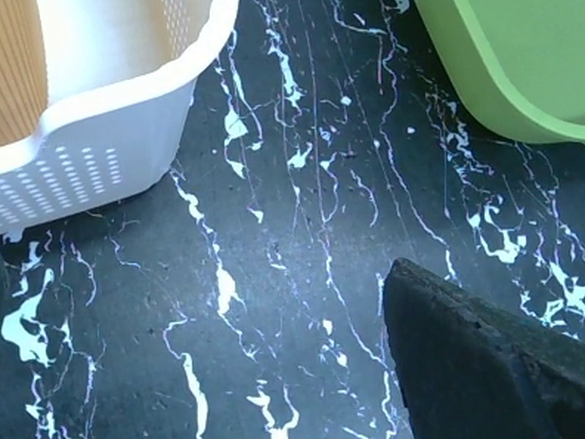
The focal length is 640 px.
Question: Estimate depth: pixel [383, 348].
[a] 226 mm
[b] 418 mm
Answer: b

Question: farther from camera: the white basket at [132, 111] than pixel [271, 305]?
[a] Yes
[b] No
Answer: b

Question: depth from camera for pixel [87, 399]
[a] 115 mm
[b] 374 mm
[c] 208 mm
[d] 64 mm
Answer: b

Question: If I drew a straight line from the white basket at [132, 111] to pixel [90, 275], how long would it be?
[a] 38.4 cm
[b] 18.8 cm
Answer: b

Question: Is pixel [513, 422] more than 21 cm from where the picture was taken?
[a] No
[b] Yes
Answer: a

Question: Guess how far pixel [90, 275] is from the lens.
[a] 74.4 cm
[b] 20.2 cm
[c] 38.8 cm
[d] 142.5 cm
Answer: c

